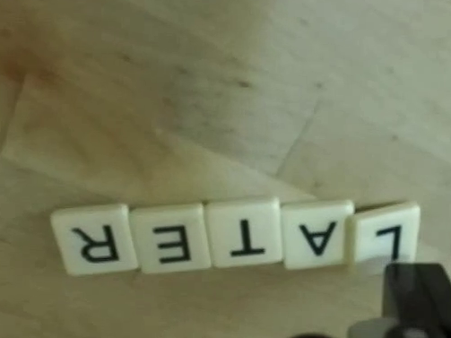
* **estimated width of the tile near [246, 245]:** 18 mm.
